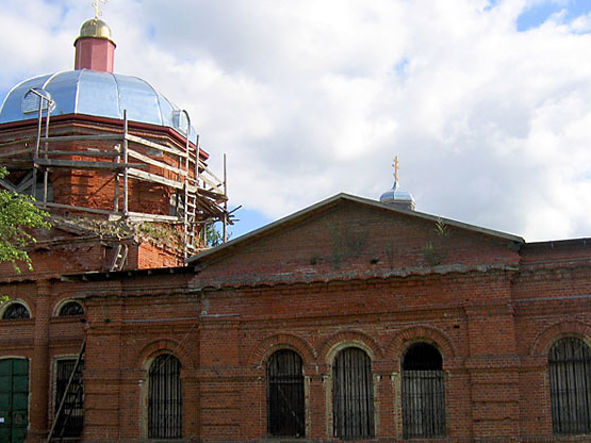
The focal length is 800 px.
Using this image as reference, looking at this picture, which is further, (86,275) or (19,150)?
(19,150)

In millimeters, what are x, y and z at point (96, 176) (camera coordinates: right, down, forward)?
(-5704, -1296, 22856)

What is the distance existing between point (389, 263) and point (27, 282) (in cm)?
1046

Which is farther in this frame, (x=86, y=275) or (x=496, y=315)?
(x=86, y=275)

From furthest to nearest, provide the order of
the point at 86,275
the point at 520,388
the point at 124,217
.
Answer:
the point at 124,217, the point at 86,275, the point at 520,388

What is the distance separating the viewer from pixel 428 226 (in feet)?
51.2

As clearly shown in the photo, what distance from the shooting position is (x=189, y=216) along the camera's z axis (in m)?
24.2

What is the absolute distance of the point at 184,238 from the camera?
23.3 meters

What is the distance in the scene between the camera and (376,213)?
15.9m

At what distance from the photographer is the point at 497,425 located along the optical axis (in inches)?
570

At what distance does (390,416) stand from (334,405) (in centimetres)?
118

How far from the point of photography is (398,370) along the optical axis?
15513 mm

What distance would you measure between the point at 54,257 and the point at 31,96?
6087 millimetres

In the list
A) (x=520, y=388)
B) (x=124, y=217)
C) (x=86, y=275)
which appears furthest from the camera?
(x=124, y=217)

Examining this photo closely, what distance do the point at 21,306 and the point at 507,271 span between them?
13.1 meters

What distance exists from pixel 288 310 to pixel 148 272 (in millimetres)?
3364

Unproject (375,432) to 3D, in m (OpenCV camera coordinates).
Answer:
(1.53, 4.06, 15.39)

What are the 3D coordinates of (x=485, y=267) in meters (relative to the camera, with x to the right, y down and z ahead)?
(3.52, 0.86, 14.93)

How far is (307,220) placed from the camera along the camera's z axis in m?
16.3

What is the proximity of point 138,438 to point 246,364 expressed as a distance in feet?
9.91

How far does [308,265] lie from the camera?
16203 mm

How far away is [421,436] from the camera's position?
49.9 ft

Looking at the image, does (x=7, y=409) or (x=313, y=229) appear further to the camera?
(x=7, y=409)
